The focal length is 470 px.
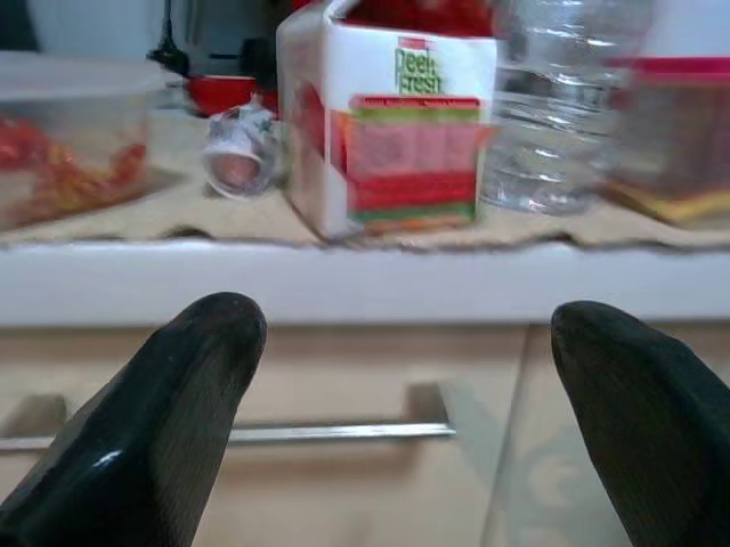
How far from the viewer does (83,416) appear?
0.060 meters

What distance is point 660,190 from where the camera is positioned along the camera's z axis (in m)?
0.248

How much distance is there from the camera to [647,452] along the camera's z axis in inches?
2.73

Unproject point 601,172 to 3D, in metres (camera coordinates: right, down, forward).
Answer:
(0.127, -0.057, 0.252)

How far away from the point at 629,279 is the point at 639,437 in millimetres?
190

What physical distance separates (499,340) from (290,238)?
0.130 metres

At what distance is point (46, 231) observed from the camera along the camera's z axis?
0.197m

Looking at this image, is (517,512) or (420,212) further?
(517,512)

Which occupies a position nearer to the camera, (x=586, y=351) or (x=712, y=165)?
(x=586, y=351)

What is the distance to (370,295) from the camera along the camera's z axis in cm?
22.4

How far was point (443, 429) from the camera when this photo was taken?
0.909ft

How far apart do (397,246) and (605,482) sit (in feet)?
0.476

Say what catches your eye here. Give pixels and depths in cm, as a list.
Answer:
- red-and-white carton (387, 114): 19.3 cm

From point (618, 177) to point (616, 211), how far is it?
0.081ft

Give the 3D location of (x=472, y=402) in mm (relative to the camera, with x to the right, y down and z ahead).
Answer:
(63, 76, 281)

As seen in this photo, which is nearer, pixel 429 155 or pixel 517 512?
pixel 429 155

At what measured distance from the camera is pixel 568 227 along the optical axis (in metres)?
0.236

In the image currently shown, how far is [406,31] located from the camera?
0.618 ft
